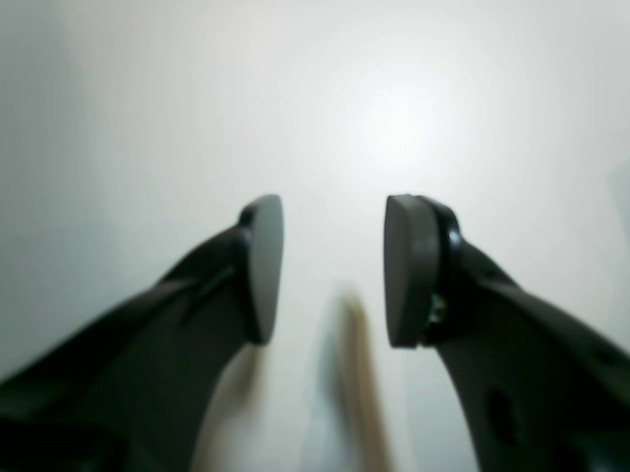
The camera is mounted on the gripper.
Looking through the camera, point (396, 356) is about 15.6 cm away.
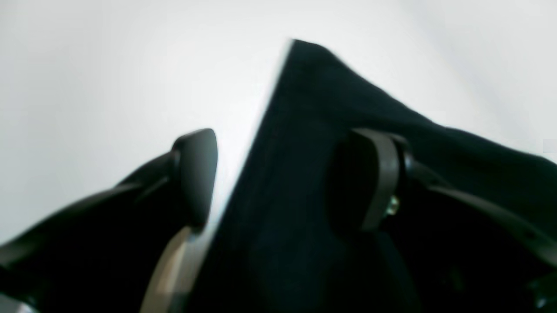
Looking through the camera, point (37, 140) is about 11.8 cm away.
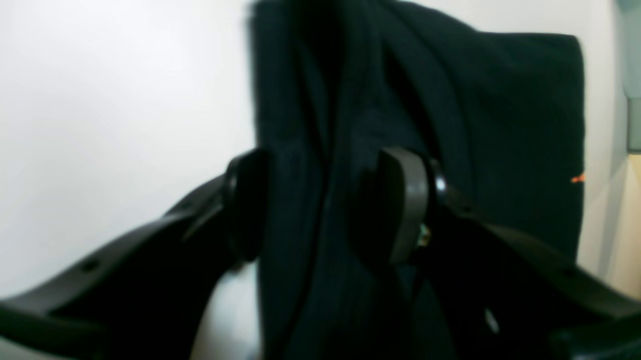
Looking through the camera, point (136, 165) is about 9.4 cm away.
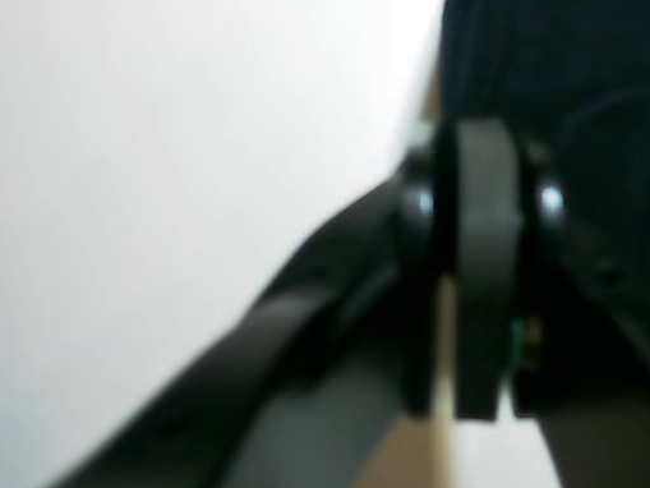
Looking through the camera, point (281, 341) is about 7.5 cm away.
